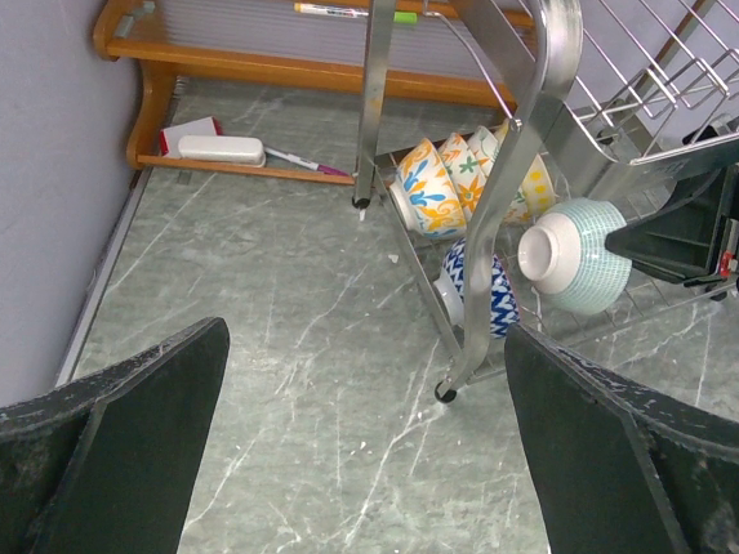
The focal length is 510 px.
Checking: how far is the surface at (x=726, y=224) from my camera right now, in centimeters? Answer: approx. 40.1 cm
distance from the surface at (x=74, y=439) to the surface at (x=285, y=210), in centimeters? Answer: approx. 58.6 cm
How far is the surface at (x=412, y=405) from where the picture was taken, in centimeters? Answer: approx. 54.4 cm
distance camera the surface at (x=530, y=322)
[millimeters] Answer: approx. 600 mm
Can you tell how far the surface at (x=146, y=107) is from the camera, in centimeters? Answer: approx. 64.7 cm
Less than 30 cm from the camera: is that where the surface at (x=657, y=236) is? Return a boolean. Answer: false
